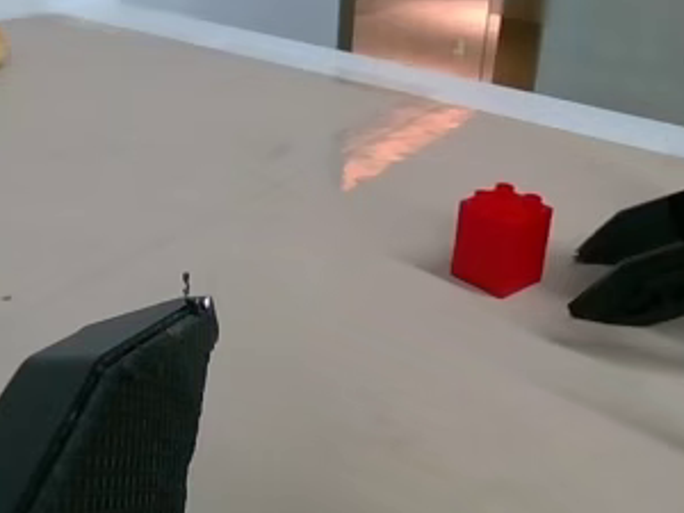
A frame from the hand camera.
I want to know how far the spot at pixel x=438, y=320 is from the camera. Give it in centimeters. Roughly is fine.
37 cm or so.

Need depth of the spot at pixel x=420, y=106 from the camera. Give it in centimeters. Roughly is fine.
The camera is 68 cm from the spot at pixel x=420, y=106.

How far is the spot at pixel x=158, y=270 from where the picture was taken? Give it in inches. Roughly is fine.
I'd say 16 in.

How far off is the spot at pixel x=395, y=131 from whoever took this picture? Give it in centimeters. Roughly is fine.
Estimated at 62 cm.

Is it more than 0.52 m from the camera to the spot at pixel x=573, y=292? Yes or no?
No

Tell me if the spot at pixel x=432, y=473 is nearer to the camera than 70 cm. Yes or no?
Yes

